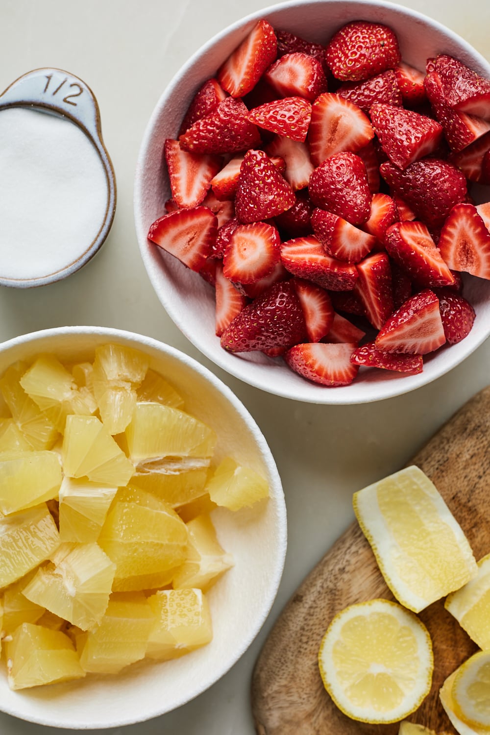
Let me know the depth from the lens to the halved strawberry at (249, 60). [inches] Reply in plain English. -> I'd estimate 15.6 in.
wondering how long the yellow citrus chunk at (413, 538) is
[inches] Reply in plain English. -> That's around 2.2 in.
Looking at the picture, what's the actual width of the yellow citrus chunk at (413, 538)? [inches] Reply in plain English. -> Something like 1.5 in.
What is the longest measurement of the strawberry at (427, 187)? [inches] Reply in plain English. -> 1.3 in or so.
